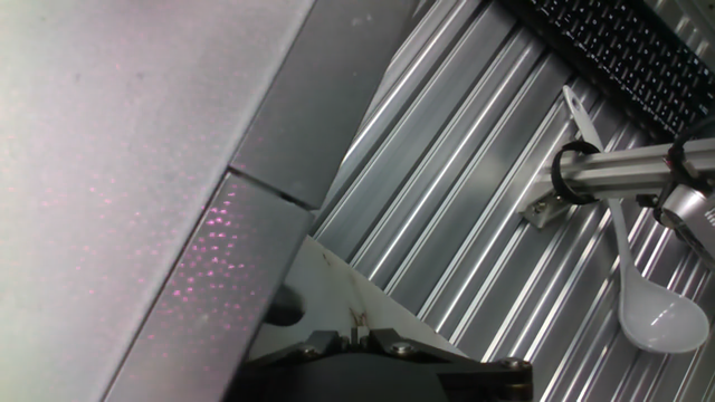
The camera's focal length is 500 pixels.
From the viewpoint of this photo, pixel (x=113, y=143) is 108 millimeters away.
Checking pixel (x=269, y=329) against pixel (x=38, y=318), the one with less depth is pixel (x=38, y=318).
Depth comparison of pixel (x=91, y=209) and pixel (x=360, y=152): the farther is pixel (x=360, y=152).
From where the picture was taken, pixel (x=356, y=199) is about 420 millimeters away.
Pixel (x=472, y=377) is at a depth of 118 millimeters.
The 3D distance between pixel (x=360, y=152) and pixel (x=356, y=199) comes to 40 millimeters.
